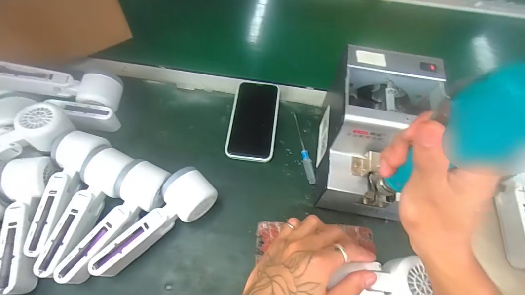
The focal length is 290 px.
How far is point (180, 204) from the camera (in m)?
0.337
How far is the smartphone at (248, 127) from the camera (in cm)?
46.9
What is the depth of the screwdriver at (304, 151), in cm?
45.5
